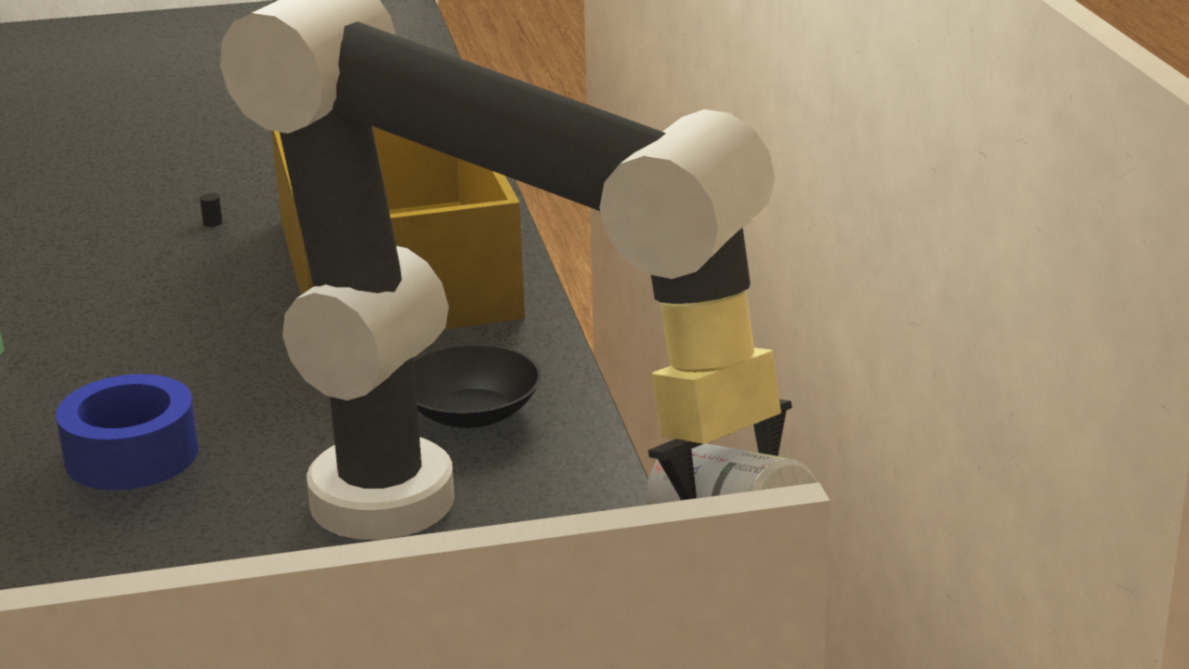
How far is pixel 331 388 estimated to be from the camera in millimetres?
1443

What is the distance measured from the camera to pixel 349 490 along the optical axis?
1.490 meters

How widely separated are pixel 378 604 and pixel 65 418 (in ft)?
2.000

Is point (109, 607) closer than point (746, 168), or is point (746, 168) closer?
point (109, 607)

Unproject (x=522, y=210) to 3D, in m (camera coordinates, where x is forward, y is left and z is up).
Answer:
(2.056, 0.077, 0.133)

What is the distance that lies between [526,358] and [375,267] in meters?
0.295

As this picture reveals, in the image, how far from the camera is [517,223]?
5.839ft

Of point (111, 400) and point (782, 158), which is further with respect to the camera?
point (782, 158)

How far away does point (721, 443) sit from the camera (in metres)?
2.314

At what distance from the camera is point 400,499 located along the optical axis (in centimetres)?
147.7

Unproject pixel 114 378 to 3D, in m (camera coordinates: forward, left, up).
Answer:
(1.636, 0.409, -0.038)

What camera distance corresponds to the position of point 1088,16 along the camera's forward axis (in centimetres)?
122.8

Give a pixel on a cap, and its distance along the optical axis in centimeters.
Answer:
[211,209], 202.8 centimeters

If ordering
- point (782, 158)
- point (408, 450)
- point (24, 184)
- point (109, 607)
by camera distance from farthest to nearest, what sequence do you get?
point (24, 184), point (782, 158), point (408, 450), point (109, 607)

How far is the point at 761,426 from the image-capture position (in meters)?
1.378

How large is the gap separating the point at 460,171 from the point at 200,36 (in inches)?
28.86

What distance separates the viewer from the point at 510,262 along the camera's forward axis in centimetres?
179.6

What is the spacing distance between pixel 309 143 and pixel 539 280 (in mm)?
555
